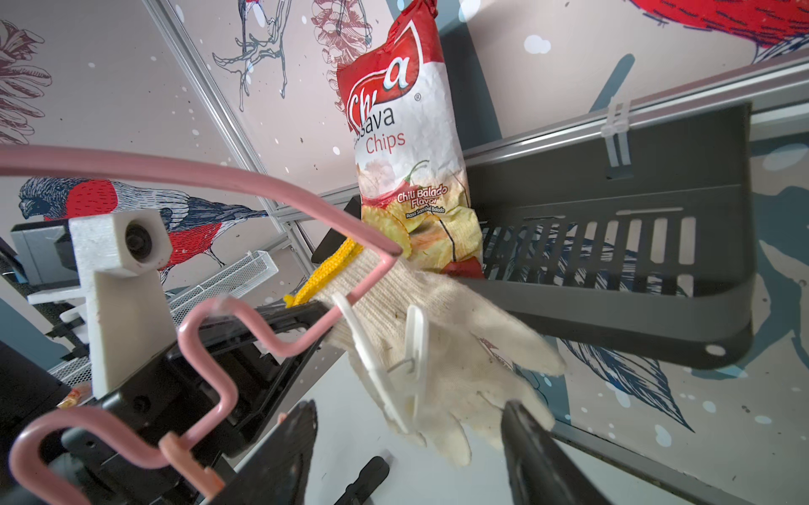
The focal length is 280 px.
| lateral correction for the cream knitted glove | Right |
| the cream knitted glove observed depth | 0.198 meters |
